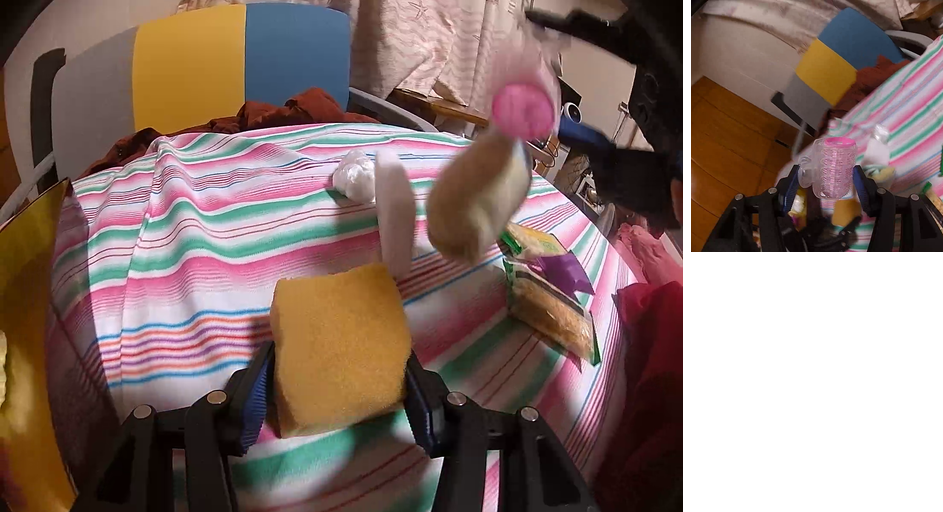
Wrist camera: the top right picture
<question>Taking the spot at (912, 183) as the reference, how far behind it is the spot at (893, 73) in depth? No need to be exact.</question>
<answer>171 millimeters</answer>
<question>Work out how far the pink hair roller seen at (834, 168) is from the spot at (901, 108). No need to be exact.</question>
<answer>237 millimeters</answer>
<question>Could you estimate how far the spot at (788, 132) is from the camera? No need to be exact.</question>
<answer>1706 millimeters</answer>
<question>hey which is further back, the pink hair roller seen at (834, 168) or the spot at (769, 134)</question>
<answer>the spot at (769, 134)</answer>
